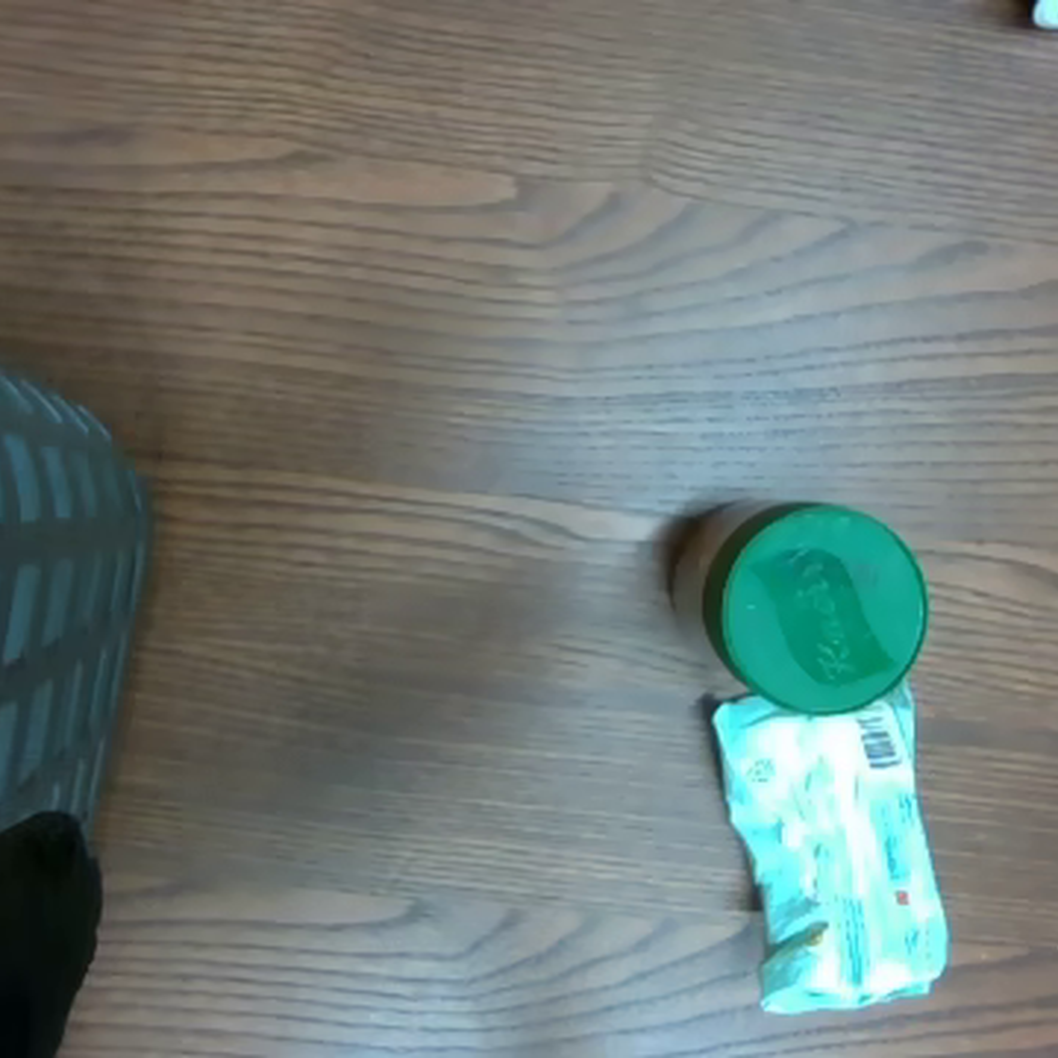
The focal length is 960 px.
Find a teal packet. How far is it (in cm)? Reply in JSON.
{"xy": [815, 768], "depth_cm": 35.7}
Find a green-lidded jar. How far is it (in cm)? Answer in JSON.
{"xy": [803, 601], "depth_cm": 29.4}
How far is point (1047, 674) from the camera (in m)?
0.39
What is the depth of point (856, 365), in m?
0.38
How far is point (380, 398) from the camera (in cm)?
36.8
